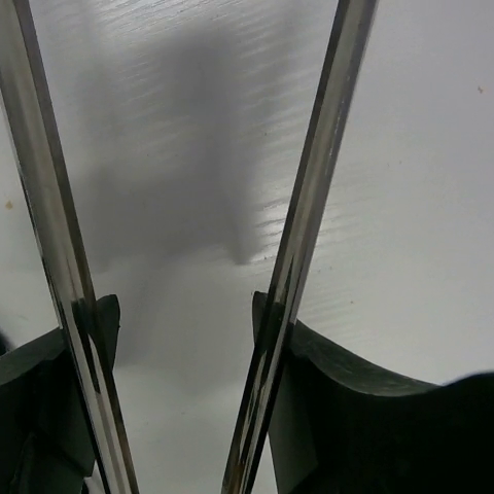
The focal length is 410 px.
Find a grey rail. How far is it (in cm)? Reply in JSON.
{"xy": [354, 14], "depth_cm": 12.6}
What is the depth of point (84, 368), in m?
0.10
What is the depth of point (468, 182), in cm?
15.5
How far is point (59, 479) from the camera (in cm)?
8.7
